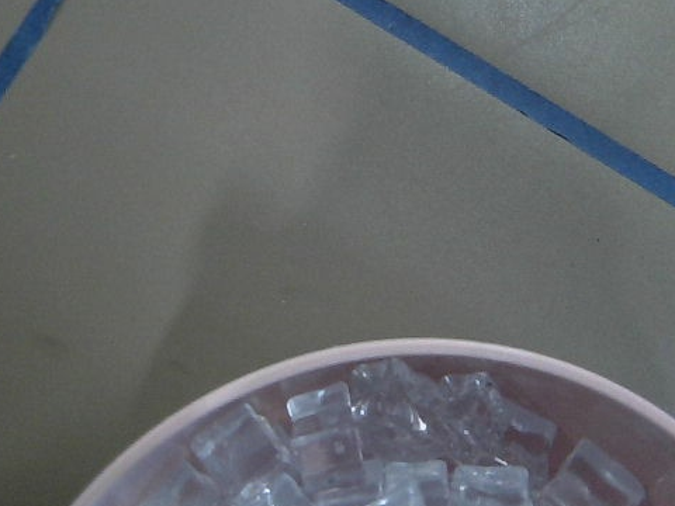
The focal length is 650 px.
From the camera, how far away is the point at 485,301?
0.250 metres

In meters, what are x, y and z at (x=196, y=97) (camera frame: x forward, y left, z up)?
(0.246, 0.054, 0.059)

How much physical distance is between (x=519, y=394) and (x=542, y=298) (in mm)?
65

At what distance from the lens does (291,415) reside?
0.644 feet

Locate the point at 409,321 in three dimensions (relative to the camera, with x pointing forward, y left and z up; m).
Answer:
(0.249, -0.028, -0.026)

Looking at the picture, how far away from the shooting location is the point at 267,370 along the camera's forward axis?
15.0 centimetres

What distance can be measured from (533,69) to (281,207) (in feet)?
0.366

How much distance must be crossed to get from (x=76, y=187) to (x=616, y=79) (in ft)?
0.696

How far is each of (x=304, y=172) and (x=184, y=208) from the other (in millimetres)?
47

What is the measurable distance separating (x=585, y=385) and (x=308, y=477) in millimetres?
87

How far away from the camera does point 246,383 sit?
0.150 metres

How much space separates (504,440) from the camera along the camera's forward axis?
0.198m

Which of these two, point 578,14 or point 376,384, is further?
point 578,14

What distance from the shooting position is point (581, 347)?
25.1cm

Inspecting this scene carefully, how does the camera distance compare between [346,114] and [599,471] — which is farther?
[346,114]

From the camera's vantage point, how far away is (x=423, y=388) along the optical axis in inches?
7.63

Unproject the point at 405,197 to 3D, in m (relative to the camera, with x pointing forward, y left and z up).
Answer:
(0.249, -0.026, 0.021)

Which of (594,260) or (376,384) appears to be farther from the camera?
(594,260)

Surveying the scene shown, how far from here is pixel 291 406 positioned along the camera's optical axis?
0.196 metres

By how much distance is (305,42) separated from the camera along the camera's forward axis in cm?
24.7

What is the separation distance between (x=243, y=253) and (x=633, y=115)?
160 millimetres
